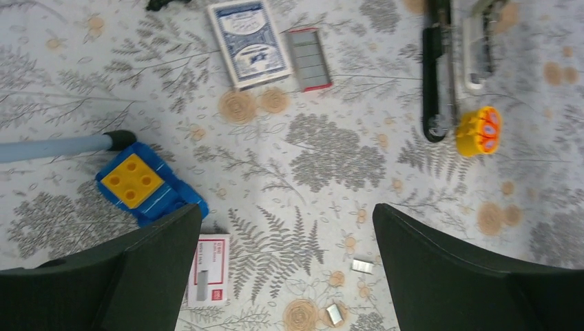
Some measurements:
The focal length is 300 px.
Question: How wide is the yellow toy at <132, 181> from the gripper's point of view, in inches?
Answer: about 1.3 inches

